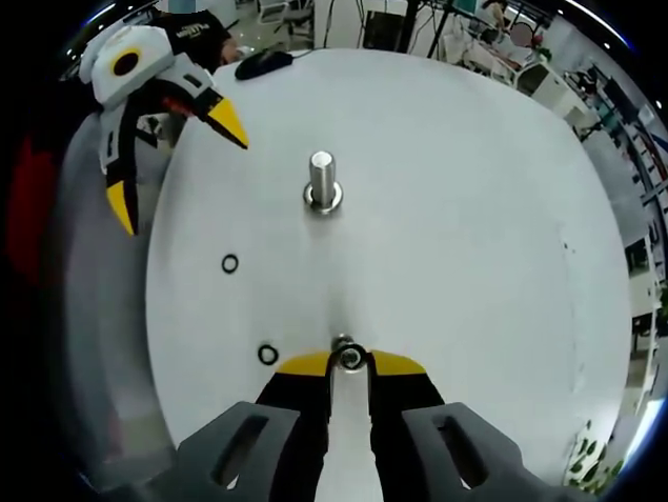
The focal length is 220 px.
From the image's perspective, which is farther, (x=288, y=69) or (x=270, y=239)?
(x=288, y=69)

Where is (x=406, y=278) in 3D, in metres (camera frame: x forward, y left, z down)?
(0.193, -0.065, 0.024)

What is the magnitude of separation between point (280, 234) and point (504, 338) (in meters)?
0.26

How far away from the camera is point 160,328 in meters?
0.17

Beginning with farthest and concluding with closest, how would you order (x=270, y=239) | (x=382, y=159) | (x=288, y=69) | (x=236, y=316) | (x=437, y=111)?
(x=288, y=69), (x=437, y=111), (x=382, y=159), (x=270, y=239), (x=236, y=316)

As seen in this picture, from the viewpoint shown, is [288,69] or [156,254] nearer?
[156,254]

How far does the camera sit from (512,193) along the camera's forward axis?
0.23 metres

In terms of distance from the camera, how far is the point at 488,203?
0.22 metres

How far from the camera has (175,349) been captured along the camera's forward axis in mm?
167

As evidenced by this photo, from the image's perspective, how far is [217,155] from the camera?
0.23 m

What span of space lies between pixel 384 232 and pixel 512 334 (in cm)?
18.7

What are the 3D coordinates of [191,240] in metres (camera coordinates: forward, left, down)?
(0.200, 0.148, -0.012)

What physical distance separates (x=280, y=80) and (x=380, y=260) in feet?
1.08

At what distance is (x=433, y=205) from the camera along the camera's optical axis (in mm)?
216

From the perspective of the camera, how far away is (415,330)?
179 millimetres

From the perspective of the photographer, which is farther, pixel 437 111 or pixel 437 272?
pixel 437 111

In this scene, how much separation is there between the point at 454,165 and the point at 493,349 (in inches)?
8.60

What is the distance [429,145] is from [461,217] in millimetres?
102

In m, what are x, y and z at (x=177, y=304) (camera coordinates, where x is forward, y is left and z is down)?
(0.180, 0.158, 0.053)

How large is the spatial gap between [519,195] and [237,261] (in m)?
0.36

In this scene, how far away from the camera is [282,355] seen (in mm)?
172

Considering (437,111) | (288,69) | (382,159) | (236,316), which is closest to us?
(236,316)

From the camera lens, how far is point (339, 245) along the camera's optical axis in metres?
0.20
